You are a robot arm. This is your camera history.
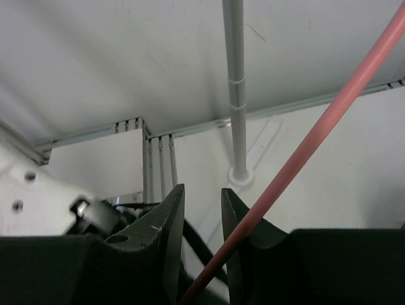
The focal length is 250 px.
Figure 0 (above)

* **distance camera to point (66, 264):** 32 millimetres.
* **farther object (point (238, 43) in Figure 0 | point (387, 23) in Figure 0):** Point (387, 23) in Figure 0.
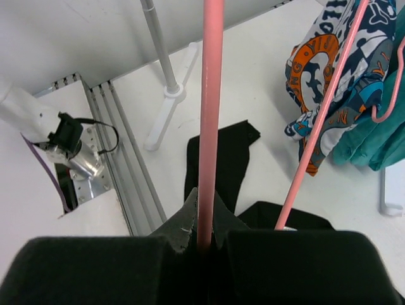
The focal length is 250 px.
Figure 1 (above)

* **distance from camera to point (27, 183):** 611 millimetres.
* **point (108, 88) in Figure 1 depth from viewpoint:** 751 millimetres.
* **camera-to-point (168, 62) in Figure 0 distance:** 612 millimetres.
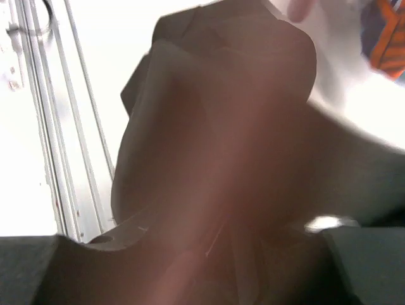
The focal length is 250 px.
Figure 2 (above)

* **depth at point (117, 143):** 316 millimetres.
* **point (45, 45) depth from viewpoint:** 393 millimetres.
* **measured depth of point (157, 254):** 88 millimetres.
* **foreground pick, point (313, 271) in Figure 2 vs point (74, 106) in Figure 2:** Point (313, 271) in Figure 2.
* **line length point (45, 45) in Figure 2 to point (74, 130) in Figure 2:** 167 millimetres.
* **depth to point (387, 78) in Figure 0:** 696 millimetres.
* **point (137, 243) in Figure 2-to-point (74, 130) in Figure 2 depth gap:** 273 millimetres.
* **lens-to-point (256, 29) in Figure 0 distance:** 579 millimetres.
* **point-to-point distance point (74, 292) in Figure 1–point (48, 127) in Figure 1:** 494 millimetres.
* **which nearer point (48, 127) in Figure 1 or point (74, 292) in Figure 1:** Point (74, 292) in Figure 1.
